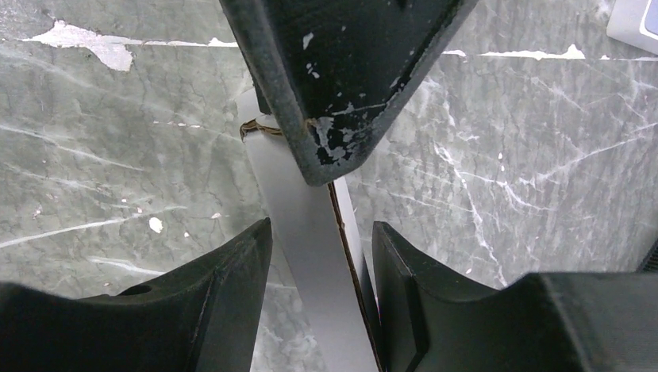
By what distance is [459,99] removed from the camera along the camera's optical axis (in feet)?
0.718

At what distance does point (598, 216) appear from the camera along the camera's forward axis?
1.051 feet

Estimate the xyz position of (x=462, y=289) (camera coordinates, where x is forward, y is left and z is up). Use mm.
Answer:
(72, -28, -22)

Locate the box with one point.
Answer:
(314, 259)

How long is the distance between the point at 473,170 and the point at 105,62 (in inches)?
8.77

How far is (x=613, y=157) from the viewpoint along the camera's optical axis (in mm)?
301

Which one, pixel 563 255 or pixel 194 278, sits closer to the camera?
pixel 194 278

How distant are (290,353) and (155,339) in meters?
0.194

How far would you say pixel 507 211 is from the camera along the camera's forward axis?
0.879 ft

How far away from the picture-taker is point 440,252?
25.3 centimetres

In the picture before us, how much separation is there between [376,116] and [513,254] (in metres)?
0.278

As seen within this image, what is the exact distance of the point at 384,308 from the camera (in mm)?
114

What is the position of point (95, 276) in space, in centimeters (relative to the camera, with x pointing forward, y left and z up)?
(16.9, 11.4, -4.4)

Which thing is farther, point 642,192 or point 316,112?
point 642,192

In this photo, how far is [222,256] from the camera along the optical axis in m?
0.102

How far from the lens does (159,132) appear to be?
16.1 centimetres

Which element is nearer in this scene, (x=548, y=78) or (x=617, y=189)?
(x=548, y=78)

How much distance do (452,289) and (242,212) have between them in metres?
0.136
